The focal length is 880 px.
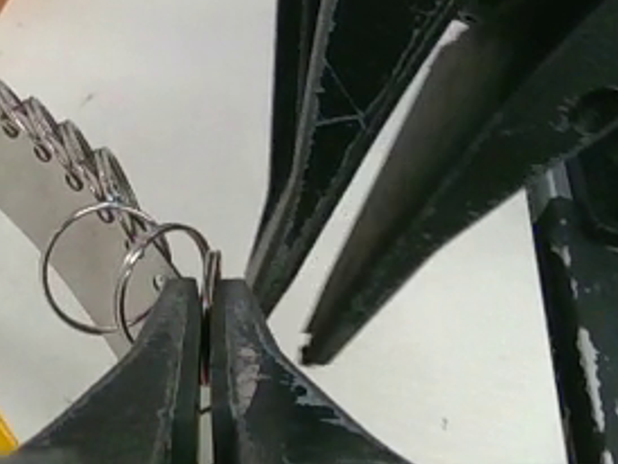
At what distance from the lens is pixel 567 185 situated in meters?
0.426

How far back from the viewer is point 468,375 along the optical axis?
1.098 ft

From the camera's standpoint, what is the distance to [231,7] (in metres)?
0.468

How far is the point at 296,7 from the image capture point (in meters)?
0.182

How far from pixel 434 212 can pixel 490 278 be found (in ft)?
0.757

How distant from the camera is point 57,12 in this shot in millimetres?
429

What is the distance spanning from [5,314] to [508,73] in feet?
0.721

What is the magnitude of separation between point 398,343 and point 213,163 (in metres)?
0.112

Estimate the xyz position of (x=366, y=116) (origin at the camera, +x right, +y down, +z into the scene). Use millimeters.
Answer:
(9, -18, 140)

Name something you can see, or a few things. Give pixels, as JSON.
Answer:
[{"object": "thin silver wire keyring", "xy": [53, 284]}]

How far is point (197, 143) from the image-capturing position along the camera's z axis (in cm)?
38.6

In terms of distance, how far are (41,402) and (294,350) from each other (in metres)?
0.092

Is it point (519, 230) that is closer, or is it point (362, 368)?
point (362, 368)

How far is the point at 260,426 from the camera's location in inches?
3.42

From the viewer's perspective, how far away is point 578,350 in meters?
0.355

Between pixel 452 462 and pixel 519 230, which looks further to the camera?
pixel 519 230

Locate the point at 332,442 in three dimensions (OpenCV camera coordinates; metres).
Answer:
(0.002, 0.019, 0.083)

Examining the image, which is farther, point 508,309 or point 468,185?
point 508,309
